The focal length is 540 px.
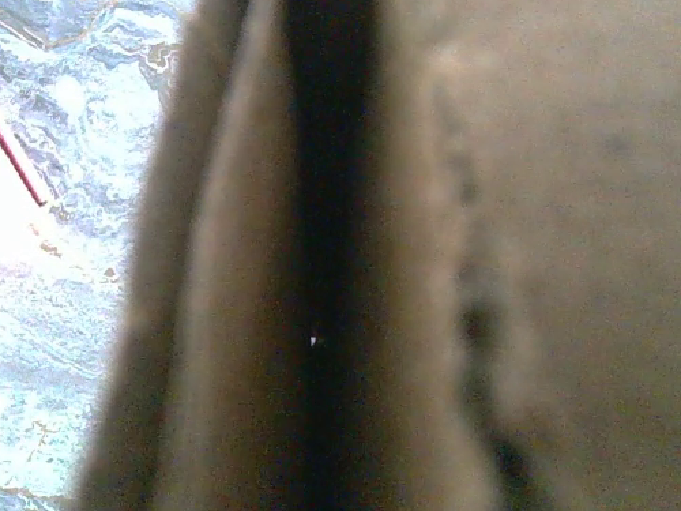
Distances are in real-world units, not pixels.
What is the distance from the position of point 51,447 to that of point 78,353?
0.05 meters

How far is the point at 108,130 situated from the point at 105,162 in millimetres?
20

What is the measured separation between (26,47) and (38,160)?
6.8cm

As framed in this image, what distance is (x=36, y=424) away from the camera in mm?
264

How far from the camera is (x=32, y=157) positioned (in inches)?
11.05

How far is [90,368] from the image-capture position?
28.0 cm

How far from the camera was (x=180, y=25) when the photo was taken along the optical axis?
1.099 feet

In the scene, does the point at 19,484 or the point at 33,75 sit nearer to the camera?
the point at 19,484

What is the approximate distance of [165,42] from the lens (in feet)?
1.07

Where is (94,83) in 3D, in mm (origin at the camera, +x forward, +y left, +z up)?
(303, 145, 101)

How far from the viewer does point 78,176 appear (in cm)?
29.1

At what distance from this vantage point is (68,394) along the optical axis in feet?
0.90

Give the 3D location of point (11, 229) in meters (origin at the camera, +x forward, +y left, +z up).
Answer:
(0.269, 0.173, 0.013)

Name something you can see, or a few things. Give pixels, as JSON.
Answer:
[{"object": "box", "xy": [318, 314]}]

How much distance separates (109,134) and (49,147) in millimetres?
34

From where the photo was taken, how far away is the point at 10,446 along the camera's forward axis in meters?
0.26
